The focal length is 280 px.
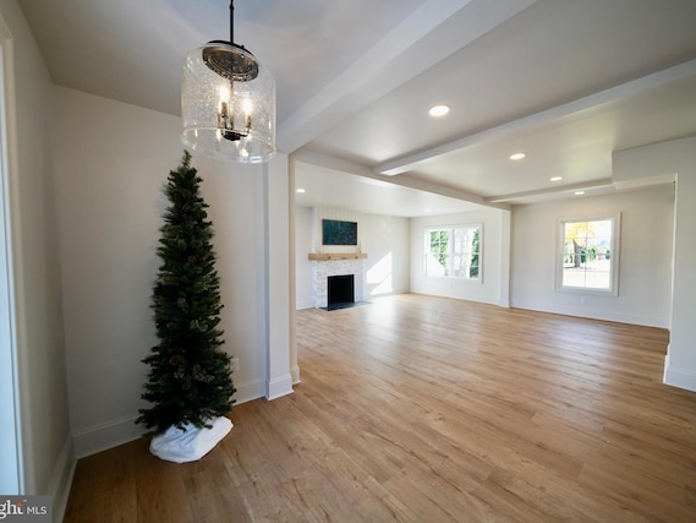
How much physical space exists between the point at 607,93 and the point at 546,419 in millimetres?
2440

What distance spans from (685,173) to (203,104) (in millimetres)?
4218

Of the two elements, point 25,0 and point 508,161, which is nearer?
point 25,0

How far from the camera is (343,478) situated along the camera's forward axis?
64.8 inches

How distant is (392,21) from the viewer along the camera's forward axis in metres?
1.28

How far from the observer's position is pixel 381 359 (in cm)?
349

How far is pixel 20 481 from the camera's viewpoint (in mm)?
1126

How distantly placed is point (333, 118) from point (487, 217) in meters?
6.45

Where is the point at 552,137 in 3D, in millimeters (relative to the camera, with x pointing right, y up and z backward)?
(2031, 1224, -2649)

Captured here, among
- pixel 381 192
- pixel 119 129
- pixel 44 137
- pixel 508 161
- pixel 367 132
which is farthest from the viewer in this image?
pixel 381 192

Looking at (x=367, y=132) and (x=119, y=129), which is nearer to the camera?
(x=119, y=129)

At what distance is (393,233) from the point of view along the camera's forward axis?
28.1ft

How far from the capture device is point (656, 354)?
3.47 m

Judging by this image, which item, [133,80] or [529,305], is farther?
[529,305]

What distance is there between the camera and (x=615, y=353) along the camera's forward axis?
3.54 m

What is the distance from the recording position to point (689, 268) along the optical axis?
2.59 metres

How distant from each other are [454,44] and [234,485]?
2.56m

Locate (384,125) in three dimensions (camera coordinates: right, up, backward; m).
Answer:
(0.33, 1.19, -2.42)

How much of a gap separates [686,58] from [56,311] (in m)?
3.94

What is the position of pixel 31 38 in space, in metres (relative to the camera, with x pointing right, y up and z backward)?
(-1.52, 1.08, -1.40)

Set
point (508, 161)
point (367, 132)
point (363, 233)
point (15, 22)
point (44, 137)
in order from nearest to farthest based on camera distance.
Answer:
point (15, 22) < point (44, 137) < point (367, 132) < point (508, 161) < point (363, 233)

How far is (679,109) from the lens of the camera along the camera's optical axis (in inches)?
82.0

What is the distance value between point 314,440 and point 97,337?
1640mm
